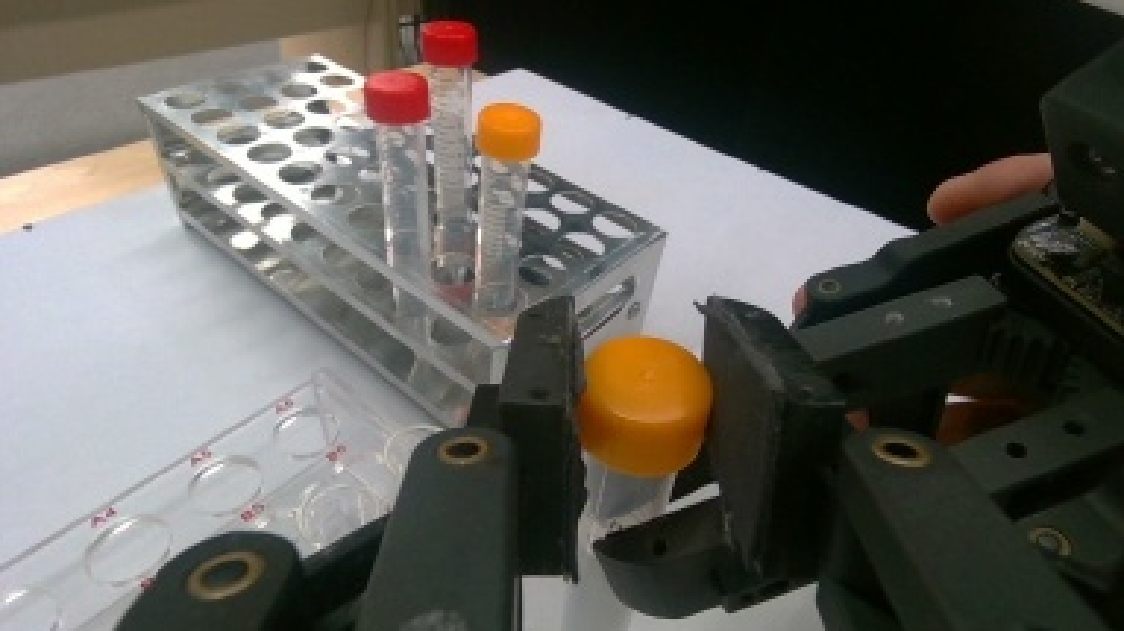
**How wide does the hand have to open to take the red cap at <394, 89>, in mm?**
19

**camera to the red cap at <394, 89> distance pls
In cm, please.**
19.9

